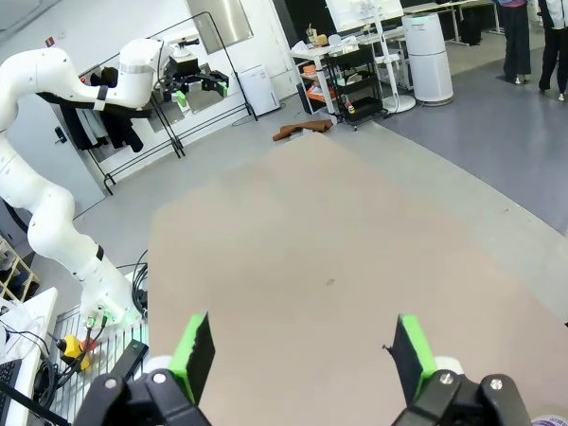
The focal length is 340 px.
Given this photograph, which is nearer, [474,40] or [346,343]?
[346,343]

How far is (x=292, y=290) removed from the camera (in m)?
0.571

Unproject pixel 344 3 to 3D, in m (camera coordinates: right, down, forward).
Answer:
(0.521, -1.834, 2.531)

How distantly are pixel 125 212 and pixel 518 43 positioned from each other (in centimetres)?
437.8

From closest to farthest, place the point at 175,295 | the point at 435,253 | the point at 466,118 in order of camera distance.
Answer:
the point at 435,253 < the point at 175,295 < the point at 466,118

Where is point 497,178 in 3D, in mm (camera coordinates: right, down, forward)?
(1357, -232, 1852)

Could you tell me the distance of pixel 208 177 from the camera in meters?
3.156

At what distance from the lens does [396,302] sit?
1.574ft

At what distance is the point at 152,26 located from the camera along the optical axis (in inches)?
129.23

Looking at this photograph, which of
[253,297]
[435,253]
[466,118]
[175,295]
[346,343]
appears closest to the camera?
[346,343]

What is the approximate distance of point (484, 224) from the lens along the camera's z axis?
162.0 centimetres

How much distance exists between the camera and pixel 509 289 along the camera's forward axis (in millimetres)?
417

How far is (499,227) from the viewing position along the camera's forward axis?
61.36 inches

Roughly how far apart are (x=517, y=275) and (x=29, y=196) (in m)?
1.849

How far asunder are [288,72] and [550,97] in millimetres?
3154

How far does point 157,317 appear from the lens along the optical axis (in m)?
0.623

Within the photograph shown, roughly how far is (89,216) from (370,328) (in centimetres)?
395.3

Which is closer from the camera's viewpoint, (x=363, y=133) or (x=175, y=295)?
(x=175, y=295)

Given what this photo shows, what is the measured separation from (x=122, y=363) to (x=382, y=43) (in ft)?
9.942

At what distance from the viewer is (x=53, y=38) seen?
2.849m

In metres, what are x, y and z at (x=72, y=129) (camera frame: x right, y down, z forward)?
(-2.379, -0.966, 3.219)

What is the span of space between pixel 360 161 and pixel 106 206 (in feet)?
11.645

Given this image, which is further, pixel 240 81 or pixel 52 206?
pixel 240 81
